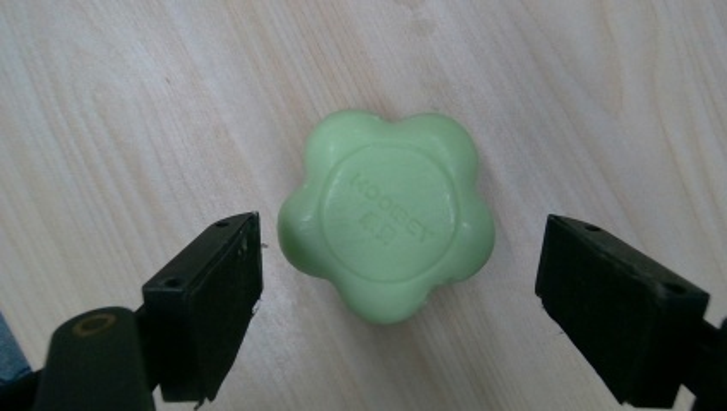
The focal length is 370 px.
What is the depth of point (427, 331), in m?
0.142
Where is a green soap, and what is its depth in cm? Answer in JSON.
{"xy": [386, 226], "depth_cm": 10.3}
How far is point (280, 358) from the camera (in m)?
0.142
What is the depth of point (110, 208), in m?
0.139
